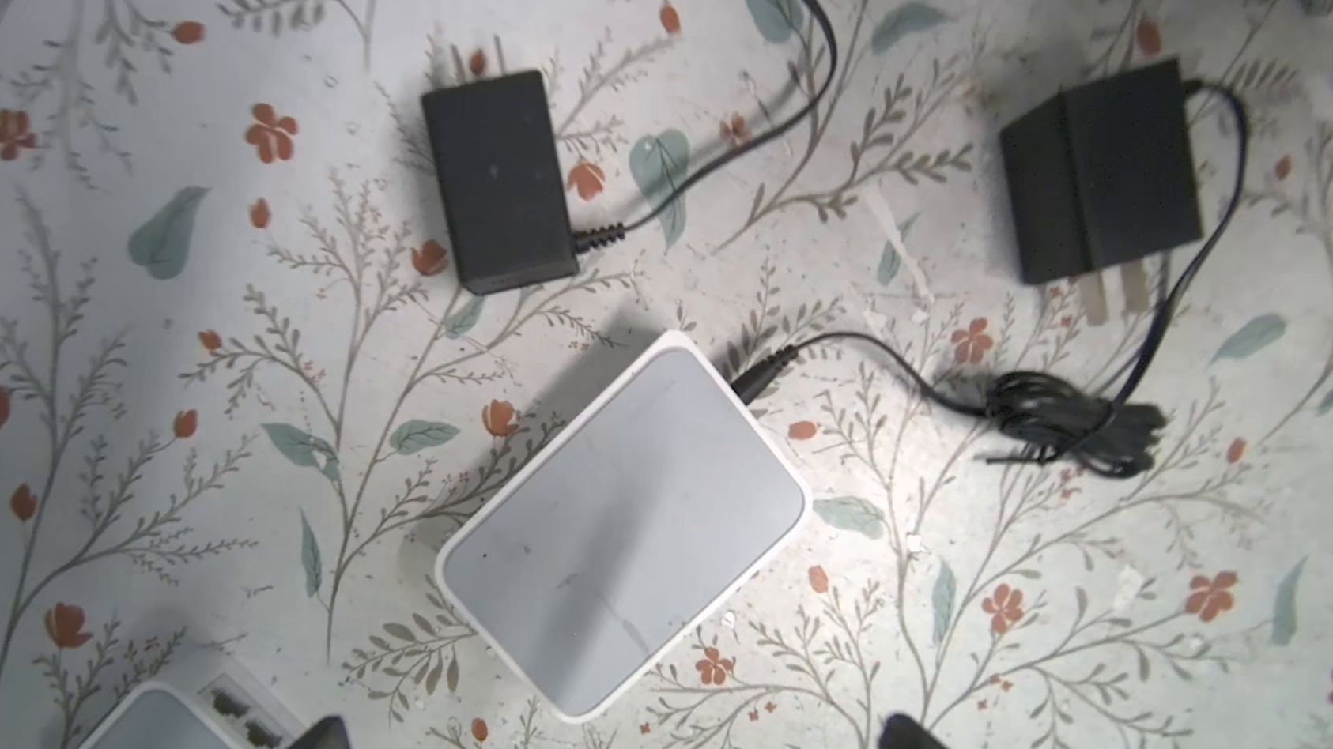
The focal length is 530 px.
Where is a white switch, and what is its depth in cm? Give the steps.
Location: (624, 528)
Edges: (497, 654), (750, 413)
Size in pixels = sqrt((750 - 497)^2 + (654 - 413)^2) = 349 px
Physical size: about 10.3 cm
Depth = focal length * physical size / size in pixels = 530 * 10.3 / 349 = 15.6 cm
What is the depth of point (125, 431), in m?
0.178
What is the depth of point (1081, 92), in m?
0.148
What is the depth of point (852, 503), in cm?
18.3
